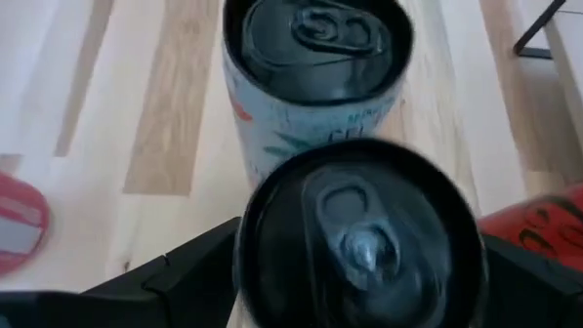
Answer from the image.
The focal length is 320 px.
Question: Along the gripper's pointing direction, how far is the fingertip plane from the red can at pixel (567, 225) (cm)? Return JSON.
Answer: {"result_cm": 2.8}

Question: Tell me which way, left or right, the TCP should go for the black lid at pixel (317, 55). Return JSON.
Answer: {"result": "left"}

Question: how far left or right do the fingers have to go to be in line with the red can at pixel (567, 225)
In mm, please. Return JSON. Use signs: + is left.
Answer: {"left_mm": -102}

